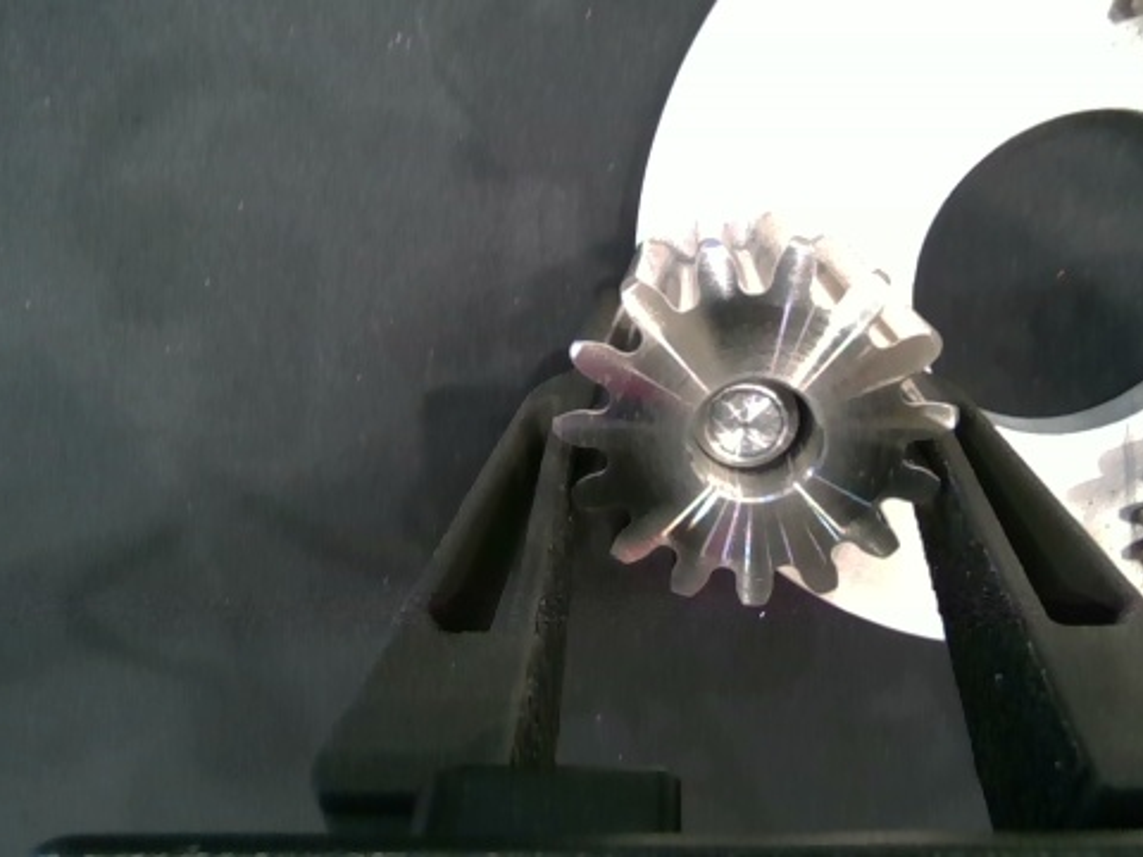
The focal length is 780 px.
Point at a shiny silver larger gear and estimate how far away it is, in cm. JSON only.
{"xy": [760, 424], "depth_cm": 10.1}
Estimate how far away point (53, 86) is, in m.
0.121
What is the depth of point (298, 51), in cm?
11.7
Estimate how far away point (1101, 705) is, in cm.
6.8
